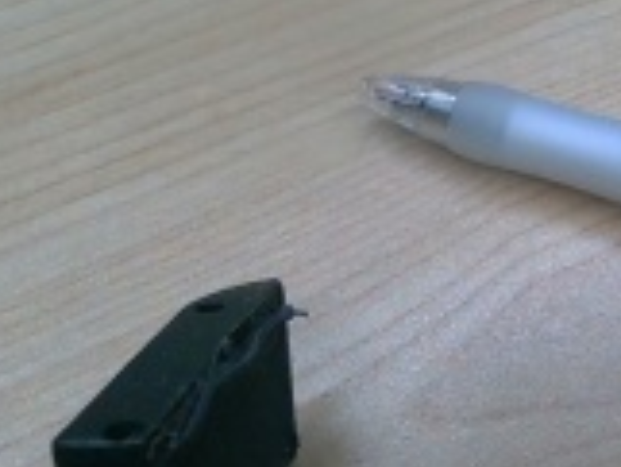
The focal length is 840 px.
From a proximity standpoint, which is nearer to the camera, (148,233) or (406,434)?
(406,434)

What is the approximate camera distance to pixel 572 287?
0.369ft

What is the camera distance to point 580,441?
3.95 inches

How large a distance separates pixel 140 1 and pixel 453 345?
86 millimetres

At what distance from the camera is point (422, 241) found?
0.397 ft

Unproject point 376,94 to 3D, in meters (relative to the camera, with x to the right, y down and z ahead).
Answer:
(0.010, -0.021, 0.130)

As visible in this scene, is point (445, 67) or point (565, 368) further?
point (445, 67)

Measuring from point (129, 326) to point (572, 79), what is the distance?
0.078 meters

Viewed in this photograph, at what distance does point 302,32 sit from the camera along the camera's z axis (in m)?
0.148

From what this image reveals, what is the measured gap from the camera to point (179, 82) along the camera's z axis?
145 millimetres

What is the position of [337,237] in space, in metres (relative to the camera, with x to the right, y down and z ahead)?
(0.004, 0.001, 0.124)

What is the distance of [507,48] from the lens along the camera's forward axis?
13.9 cm

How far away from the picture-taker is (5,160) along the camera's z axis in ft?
0.465

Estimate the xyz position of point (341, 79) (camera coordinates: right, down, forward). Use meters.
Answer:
(0.006, -0.025, 0.141)

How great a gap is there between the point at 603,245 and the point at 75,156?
0.269ft

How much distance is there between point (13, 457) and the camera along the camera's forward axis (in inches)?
4.46

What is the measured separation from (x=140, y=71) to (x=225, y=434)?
87 mm

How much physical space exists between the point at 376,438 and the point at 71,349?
4.4 cm

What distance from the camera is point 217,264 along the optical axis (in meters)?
0.125

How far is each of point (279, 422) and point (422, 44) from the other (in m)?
0.078

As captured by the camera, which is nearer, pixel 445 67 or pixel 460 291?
pixel 460 291
